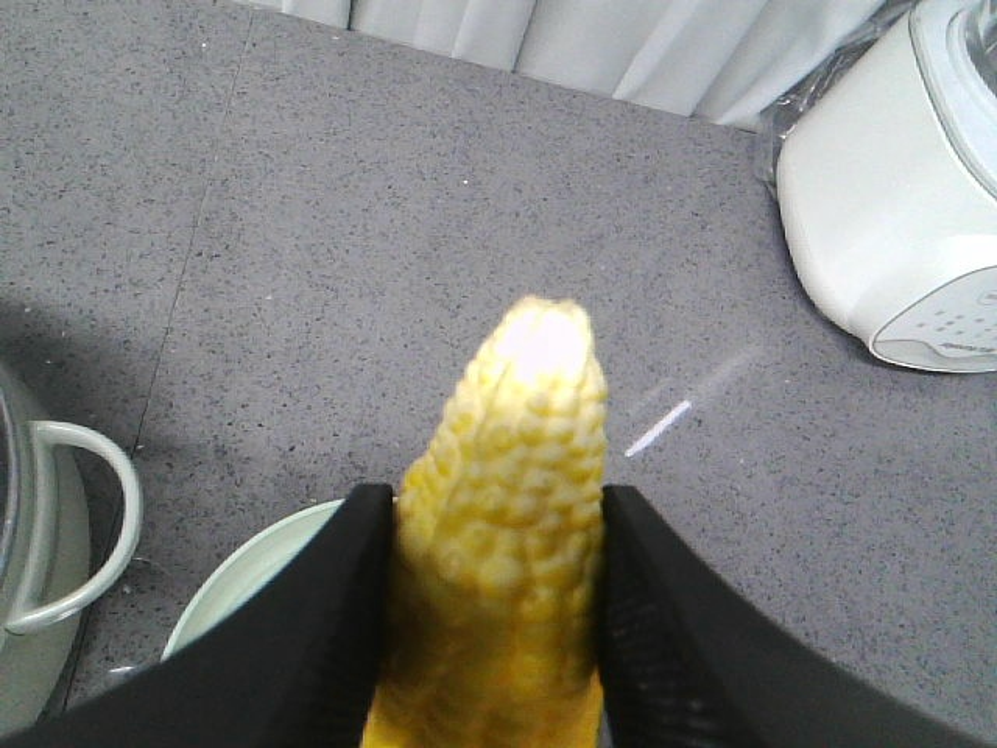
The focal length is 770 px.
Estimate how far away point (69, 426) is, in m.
0.288
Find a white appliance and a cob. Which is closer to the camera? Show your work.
White appliance: at (888, 167), depth ≈ 48.9 cm
Cob: at (496, 553), depth ≈ 10.2 cm
Compare the depths: 10.2 < 48.9
Closer to the camera: cob
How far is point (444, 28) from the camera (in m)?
0.573
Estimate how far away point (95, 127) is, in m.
0.481
